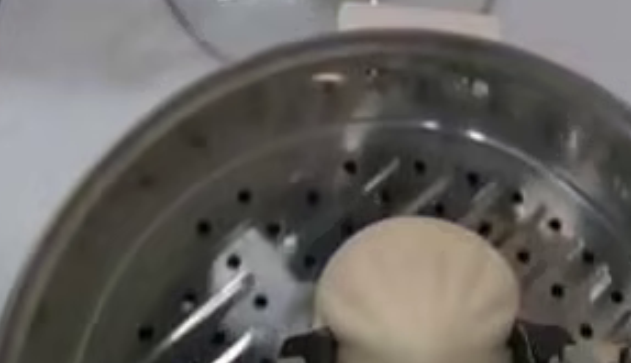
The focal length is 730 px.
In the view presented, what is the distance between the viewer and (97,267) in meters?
0.31

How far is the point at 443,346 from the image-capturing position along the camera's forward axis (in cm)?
21.2

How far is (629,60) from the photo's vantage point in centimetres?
53.6

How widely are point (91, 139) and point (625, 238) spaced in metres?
0.36

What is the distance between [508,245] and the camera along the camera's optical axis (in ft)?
1.11

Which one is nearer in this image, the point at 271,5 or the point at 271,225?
the point at 271,225

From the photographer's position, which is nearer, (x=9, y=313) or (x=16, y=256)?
(x=9, y=313)

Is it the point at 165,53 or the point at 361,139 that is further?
the point at 165,53

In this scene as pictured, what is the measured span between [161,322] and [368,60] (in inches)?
5.66

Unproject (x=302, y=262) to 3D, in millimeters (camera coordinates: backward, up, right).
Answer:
(-336, -37, -5)

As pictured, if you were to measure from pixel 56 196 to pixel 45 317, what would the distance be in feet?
0.81

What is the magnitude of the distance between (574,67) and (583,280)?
0.835ft

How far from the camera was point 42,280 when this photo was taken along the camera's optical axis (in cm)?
26.1

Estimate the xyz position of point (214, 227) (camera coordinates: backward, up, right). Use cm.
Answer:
(-33.9, -2.1, -4.5)

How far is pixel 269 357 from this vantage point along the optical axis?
317 millimetres

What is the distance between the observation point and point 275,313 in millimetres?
326

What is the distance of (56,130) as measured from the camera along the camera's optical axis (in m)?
0.52
